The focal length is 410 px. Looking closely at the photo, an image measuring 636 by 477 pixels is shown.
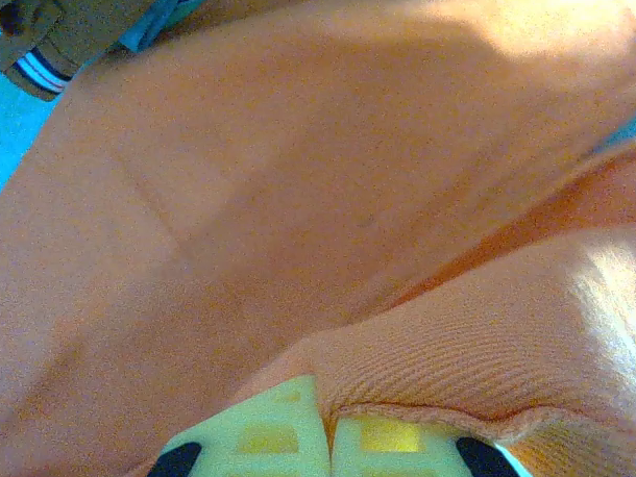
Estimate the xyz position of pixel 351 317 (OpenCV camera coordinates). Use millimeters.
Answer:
(20, 46, 240)

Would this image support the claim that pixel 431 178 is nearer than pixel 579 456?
No

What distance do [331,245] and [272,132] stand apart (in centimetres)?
7.5

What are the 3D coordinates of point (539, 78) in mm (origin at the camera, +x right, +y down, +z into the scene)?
(110, -80, 199)

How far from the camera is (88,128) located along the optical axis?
10.96 inches

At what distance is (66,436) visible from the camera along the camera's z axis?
0.312m

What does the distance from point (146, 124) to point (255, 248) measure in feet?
0.362

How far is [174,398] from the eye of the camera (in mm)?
281

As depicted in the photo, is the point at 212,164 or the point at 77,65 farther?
the point at 212,164

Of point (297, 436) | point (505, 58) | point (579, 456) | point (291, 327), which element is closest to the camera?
point (297, 436)

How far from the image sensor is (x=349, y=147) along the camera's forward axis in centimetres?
22.9

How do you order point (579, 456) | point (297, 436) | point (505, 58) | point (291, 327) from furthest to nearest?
point (291, 327) → point (505, 58) → point (579, 456) → point (297, 436)

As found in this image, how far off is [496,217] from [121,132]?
24.1cm

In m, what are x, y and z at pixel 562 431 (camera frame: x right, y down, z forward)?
(0.050, 0.040, 0.083)

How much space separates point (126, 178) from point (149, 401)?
0.515ft

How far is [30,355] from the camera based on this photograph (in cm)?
31.4

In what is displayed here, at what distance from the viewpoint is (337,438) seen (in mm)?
65

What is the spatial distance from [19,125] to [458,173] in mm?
306

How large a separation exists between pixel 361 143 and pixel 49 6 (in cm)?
16.6

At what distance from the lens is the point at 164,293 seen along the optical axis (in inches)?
10.80

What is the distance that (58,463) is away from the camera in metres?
0.317

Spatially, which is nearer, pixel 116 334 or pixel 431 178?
pixel 431 178

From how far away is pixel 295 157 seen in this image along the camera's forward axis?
23.9 centimetres
